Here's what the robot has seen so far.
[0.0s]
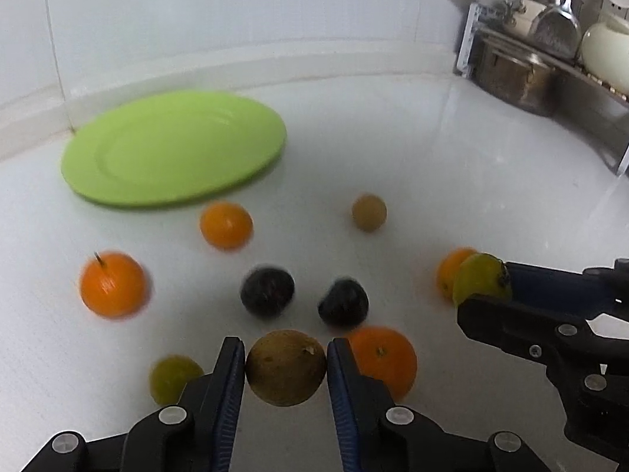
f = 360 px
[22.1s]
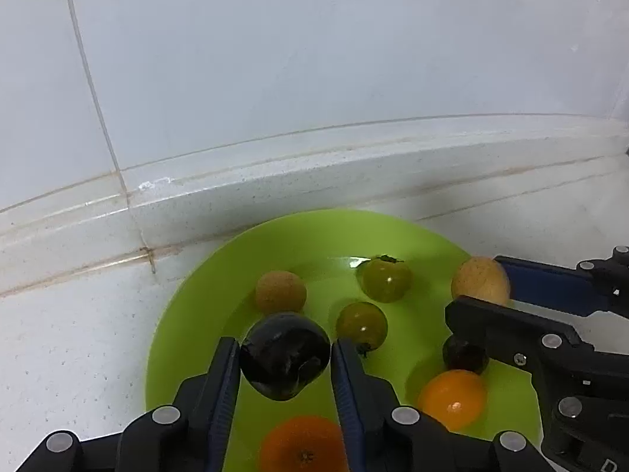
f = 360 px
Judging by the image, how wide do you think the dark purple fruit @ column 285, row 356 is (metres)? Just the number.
0.029
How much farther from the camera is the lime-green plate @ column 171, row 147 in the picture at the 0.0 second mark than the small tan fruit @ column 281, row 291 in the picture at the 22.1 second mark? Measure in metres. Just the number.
0.136
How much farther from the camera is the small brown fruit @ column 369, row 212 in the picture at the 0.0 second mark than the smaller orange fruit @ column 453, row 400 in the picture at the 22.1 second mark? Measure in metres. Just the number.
0.101
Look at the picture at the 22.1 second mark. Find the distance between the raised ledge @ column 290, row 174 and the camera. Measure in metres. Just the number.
0.232
